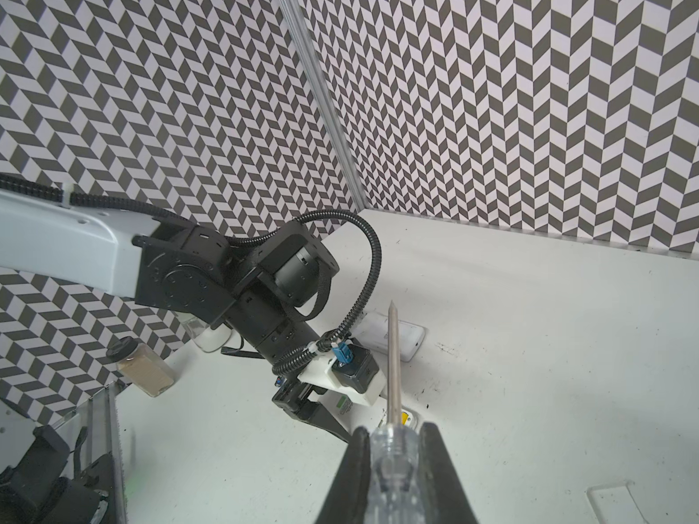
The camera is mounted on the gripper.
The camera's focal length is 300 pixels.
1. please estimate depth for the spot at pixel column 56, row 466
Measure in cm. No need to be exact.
around 39 cm
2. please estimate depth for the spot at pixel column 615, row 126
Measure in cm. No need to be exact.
around 37 cm
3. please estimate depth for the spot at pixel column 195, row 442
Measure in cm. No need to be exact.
around 45 cm
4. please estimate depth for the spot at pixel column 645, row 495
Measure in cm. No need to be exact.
around 21 cm
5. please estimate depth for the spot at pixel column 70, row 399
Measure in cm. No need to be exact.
around 66 cm
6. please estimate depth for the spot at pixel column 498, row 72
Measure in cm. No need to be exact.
around 45 cm
